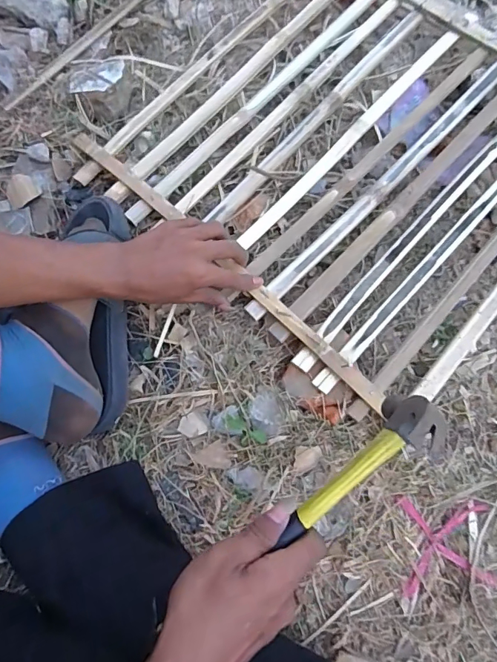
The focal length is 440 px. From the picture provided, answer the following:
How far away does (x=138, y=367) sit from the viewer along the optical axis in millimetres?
483

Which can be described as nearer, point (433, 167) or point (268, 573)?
point (268, 573)

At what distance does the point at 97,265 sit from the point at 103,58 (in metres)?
0.373

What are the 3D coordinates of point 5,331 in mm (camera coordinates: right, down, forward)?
(-224, -1, 380)

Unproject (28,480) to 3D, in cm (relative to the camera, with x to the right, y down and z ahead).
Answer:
(-21.3, 14.0, 40.3)

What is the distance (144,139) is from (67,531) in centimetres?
45.9

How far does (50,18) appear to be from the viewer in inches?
23.27

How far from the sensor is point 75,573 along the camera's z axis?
37.6 centimetres

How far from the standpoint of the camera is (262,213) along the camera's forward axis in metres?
0.531

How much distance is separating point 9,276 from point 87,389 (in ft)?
0.426

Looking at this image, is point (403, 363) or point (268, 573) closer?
point (268, 573)

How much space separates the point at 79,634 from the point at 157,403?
211 millimetres

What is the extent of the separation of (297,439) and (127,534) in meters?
0.188

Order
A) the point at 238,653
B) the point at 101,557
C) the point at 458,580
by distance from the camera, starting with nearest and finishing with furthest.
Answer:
1. the point at 238,653
2. the point at 101,557
3. the point at 458,580

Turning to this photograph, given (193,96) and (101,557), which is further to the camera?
(193,96)

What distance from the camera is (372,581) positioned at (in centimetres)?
43.8

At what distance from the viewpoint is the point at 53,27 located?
1.953 ft

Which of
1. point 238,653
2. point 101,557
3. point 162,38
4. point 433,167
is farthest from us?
point 162,38

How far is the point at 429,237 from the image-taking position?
22.48 inches

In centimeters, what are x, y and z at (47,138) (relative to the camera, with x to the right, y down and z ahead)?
(-27.1, -25.5, 55.2)

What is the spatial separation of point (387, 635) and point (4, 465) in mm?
387

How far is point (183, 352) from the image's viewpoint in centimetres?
48.7

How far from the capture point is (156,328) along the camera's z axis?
0.497 meters
